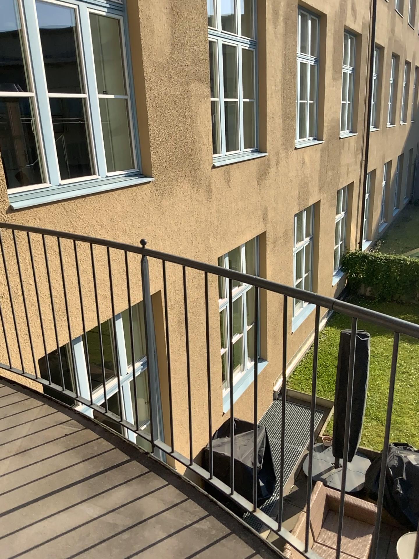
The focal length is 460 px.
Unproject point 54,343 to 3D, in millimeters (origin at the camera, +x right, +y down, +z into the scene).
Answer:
(-1352, 564, 4027)

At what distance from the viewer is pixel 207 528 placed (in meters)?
1.82

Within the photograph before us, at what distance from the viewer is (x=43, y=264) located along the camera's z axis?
12.5ft

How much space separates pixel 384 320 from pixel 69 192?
139 inches

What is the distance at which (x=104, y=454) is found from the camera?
227 centimetres

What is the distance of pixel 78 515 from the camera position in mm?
1924

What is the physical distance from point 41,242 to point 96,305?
72 cm

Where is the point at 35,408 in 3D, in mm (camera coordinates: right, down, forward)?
(-1006, 748, 2662)

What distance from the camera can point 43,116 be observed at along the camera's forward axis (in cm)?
391

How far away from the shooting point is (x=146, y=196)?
4.71m

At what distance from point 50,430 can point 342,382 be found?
1727 mm

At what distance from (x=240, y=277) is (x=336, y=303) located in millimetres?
397

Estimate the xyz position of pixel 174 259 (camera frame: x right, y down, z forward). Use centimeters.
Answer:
(-14, -7, 175)

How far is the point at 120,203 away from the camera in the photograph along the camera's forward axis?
461 cm

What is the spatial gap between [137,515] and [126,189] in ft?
11.0

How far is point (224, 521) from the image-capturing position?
6.05 ft

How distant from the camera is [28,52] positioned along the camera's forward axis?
12.3ft
